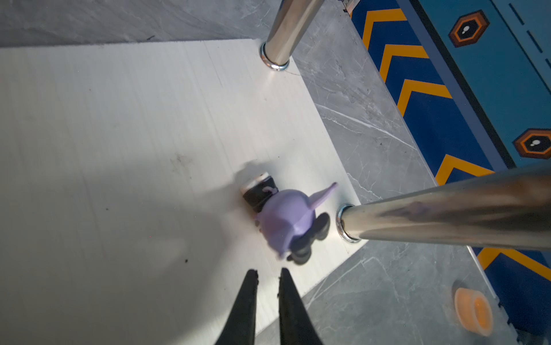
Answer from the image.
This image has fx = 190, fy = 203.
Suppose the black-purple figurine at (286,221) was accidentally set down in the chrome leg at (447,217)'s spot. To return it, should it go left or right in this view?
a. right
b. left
b
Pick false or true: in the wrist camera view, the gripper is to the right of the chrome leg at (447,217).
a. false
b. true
a
